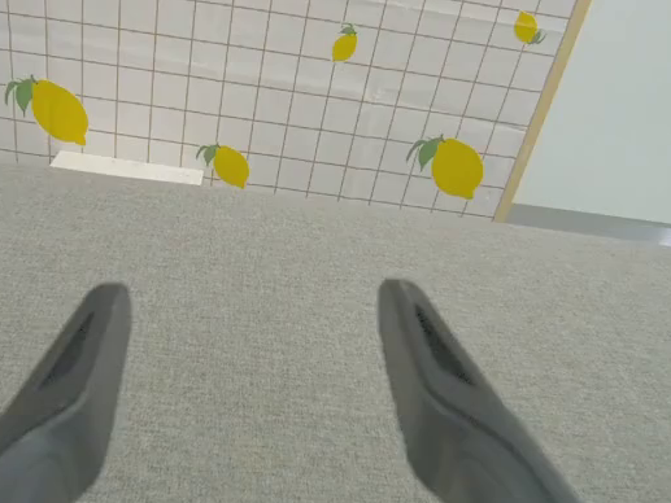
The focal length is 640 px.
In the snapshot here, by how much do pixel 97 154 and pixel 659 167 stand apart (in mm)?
1005

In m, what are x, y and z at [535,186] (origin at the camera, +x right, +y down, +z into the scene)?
(0.364, -0.122, 1.255)

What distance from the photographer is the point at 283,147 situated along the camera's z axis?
3.163 feet

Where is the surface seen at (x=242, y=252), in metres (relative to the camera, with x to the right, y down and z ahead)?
(-0.054, 0.000, 0.363)

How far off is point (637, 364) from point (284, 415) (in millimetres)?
192

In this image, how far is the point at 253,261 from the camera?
358 mm

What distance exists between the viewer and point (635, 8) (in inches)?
43.43

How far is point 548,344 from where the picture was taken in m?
0.34

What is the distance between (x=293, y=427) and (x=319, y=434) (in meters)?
0.01

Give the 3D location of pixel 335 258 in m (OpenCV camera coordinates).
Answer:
(-0.001, 0.004, 0.379)

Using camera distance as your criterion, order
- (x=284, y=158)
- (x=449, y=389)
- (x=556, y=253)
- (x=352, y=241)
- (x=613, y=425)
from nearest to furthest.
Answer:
(x=449, y=389)
(x=613, y=425)
(x=352, y=241)
(x=556, y=253)
(x=284, y=158)

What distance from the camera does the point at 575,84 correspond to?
45.46 inches

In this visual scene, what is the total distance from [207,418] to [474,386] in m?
0.18

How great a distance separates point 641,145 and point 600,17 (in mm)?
261

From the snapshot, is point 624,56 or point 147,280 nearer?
point 147,280

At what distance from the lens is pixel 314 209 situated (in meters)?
0.43

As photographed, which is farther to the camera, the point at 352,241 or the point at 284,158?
the point at 284,158

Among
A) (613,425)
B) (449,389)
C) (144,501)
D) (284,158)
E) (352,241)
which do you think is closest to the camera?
(449,389)

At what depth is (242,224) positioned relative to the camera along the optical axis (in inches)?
15.50

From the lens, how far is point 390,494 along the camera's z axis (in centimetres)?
23.9

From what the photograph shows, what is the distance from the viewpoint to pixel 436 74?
3.063ft

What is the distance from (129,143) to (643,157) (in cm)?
91.9
